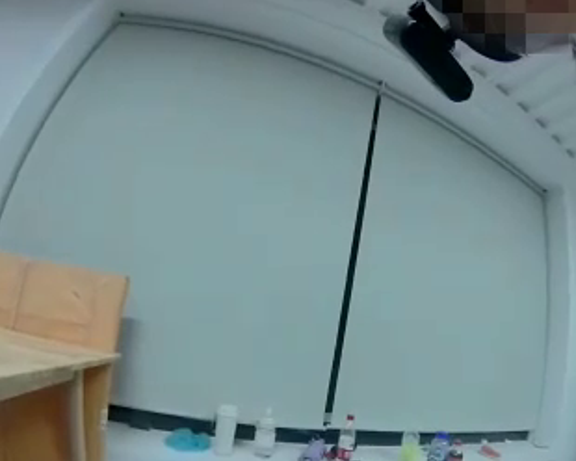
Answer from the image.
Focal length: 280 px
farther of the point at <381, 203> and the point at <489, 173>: point at <489, 173>
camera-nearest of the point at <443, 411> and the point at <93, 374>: point at <93, 374>
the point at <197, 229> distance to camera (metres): 1.28
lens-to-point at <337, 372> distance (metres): 1.16
